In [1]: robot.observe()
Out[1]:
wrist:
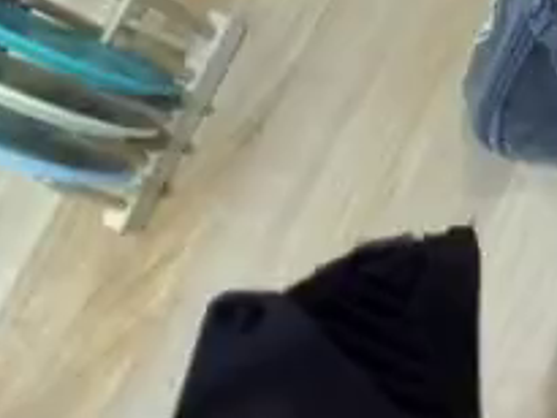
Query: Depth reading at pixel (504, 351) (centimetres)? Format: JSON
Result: {"answer_cm": 44.8}
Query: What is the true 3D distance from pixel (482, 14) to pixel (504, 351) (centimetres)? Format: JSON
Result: {"answer_cm": 16.9}
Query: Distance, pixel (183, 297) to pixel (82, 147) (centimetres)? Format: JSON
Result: {"answer_cm": 9.5}
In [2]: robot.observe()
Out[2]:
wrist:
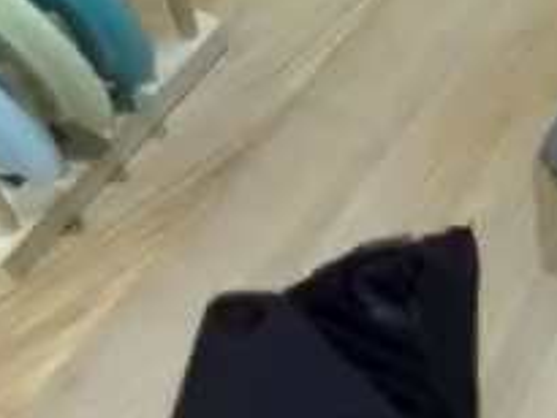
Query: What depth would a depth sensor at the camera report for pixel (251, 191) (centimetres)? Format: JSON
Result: {"answer_cm": 37.9}
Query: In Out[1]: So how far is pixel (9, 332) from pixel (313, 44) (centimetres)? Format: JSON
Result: {"answer_cm": 22.9}
